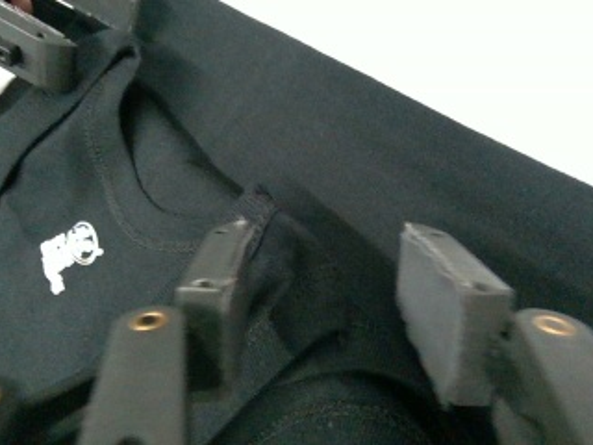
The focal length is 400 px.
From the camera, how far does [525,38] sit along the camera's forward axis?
0.489ft

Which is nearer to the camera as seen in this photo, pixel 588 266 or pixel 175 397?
pixel 175 397

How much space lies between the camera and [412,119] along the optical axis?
0.478 feet

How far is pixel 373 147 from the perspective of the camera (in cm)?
14.8

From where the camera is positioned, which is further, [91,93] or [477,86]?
[91,93]

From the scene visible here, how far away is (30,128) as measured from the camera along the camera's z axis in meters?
0.188

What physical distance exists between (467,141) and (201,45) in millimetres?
140

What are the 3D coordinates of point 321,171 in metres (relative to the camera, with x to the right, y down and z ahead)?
(0.009, -0.019, 0.152)

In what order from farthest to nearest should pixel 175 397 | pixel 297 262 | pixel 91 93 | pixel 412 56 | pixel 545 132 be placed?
pixel 91 93
pixel 412 56
pixel 545 132
pixel 297 262
pixel 175 397

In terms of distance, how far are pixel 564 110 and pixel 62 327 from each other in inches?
8.04

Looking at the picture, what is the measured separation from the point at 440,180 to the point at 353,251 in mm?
37

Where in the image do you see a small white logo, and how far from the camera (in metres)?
(69, 254), 0.172 metres

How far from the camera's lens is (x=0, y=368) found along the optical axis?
170 millimetres

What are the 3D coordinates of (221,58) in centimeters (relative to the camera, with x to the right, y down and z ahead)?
(-3.6, -8.0, 19.4)

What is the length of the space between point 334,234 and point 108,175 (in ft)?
0.344

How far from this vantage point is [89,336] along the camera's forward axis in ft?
0.508

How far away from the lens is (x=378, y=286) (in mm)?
118

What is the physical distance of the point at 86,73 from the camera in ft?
0.624
